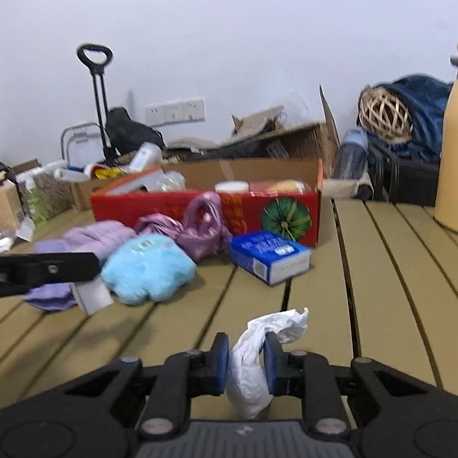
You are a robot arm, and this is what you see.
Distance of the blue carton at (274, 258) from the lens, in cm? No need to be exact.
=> around 27 centimeters
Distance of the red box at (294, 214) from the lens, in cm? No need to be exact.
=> around 32 centimeters
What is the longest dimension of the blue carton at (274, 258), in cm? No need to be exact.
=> around 8 centimeters
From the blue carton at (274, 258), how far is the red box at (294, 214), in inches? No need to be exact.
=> around 3 inches
